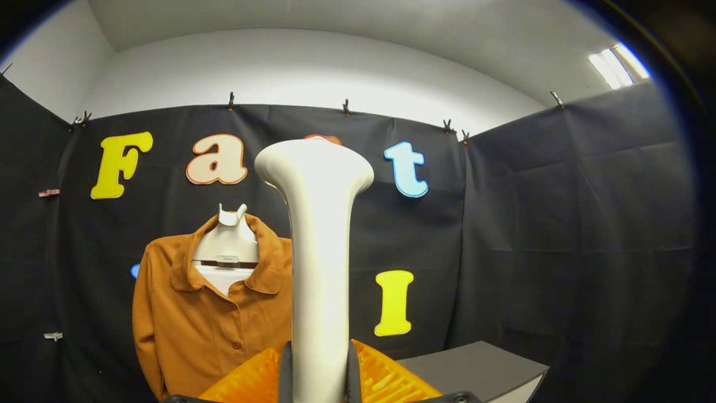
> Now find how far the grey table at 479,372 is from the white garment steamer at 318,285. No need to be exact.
25 inches.
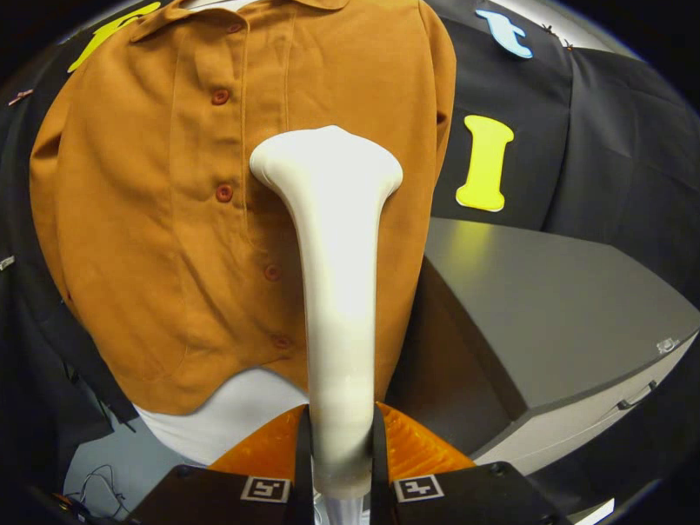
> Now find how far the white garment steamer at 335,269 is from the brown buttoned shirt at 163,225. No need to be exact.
7 inches.
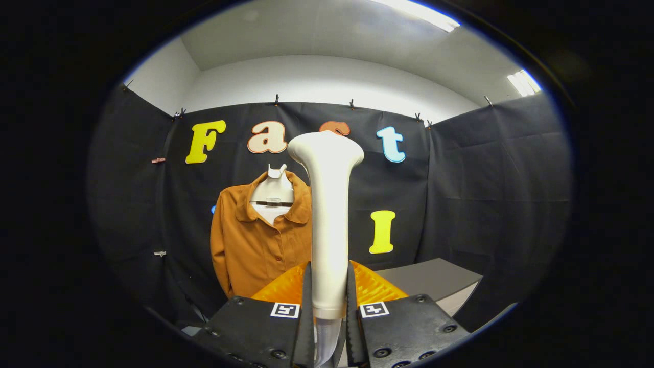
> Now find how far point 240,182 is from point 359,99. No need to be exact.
41 inches.
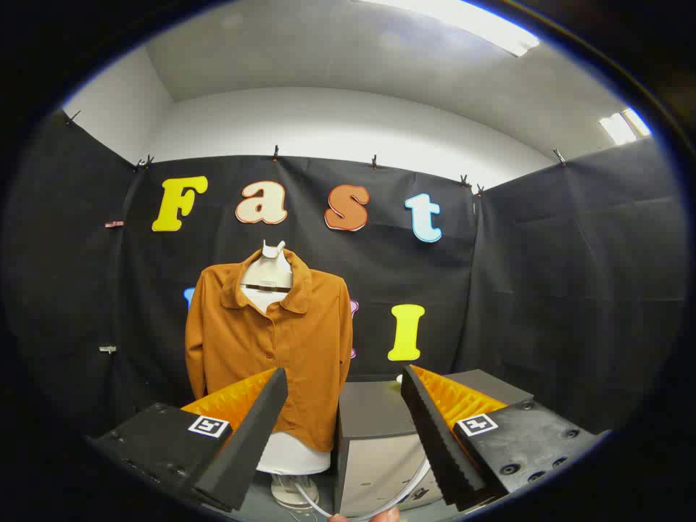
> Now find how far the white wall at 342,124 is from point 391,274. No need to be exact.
41 inches.
